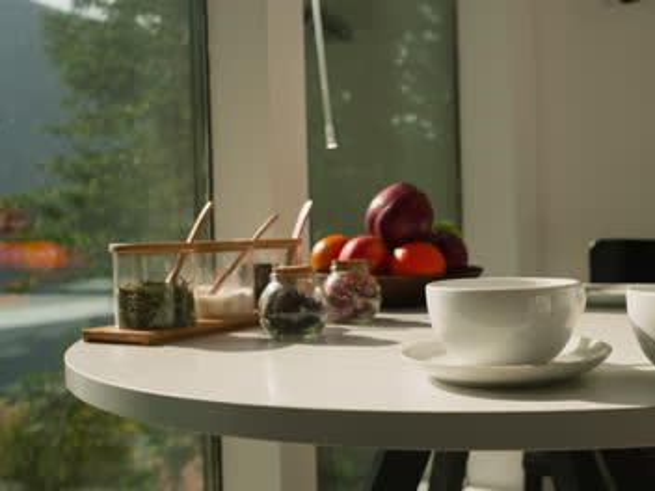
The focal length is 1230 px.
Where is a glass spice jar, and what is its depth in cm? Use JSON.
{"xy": [153, 285], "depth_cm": 123.4}
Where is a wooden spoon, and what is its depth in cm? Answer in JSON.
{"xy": [190, 238], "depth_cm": 128.3}
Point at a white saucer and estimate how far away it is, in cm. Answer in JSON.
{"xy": [507, 372], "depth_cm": 91.3}
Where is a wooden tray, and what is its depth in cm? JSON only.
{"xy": [166, 333], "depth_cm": 119.3}
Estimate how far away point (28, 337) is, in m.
1.53
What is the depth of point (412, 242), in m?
1.48
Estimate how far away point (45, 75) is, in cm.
156.0
